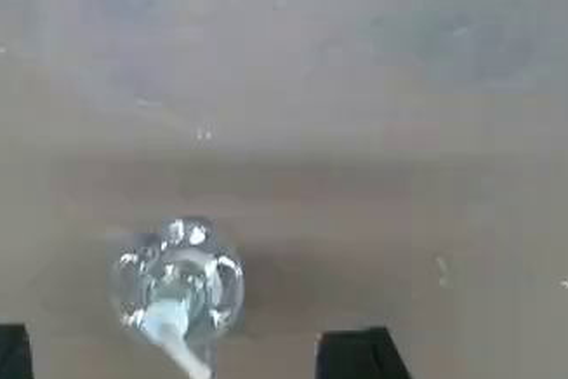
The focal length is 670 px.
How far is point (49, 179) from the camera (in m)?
0.429
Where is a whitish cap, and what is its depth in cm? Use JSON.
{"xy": [176, 334], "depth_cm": 33.2}
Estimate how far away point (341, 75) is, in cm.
42.1
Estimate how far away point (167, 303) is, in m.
0.348
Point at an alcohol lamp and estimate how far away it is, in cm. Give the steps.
Position in the image: (176, 270)
Endpoints: (130, 244), (232, 328)
Size in pixels = sqrt((232 - 130)^2 + (328 - 244)^2) = 132 px
Real size: about 8.4 cm
Distance from the camera = focal length * real size / size in pixels = 670 * 8.4 / 132 = 42.6 cm
